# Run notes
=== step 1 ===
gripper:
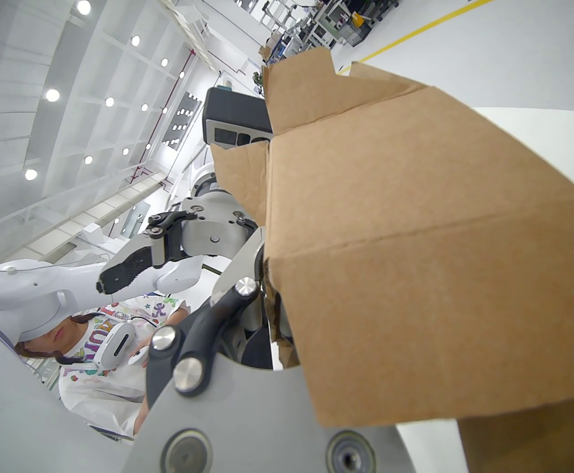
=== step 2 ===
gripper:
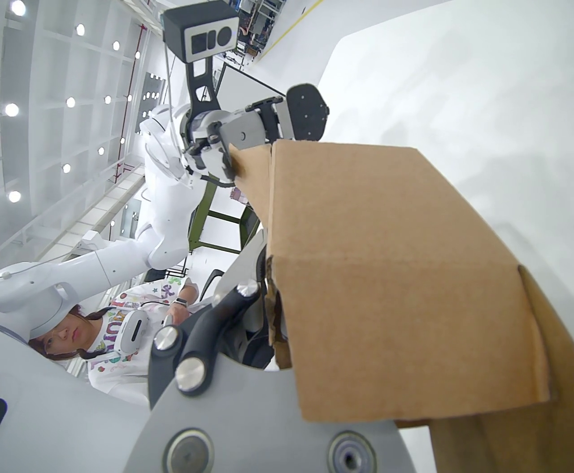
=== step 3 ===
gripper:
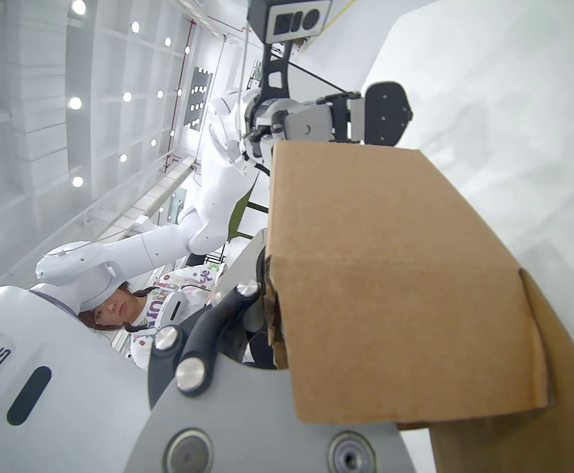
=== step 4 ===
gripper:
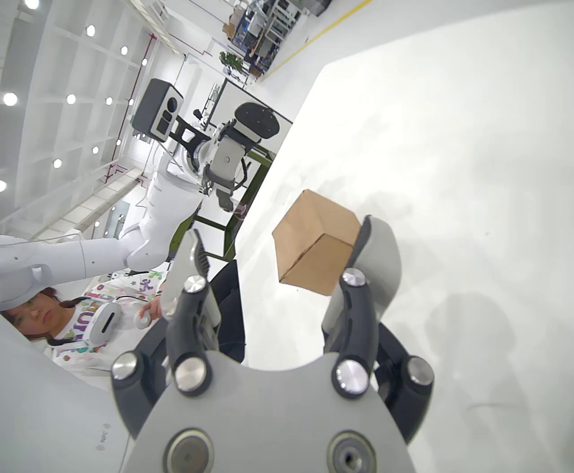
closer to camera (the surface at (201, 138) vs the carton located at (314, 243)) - The carton located at (314, 243)
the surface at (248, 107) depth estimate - 0.25 m
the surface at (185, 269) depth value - 0.10 m
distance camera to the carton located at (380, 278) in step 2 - 0.06 m
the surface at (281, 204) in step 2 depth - 0.08 m
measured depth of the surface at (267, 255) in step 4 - 0.49 m
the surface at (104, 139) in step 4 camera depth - 5.63 m
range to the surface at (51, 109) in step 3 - 3.48 m
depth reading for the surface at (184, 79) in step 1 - 6.25 m
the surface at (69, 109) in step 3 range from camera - 3.76 m
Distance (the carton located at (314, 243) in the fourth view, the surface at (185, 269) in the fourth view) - 0.14 m
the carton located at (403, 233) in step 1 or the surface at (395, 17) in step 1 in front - The carton located at (403, 233) in step 1
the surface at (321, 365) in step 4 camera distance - 0.06 m
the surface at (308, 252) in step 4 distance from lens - 0.21 m
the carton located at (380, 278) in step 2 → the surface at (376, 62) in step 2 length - 0.43 m
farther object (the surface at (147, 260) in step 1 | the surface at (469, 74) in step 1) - The surface at (469, 74) in step 1
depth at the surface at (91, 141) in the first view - 4.64 m
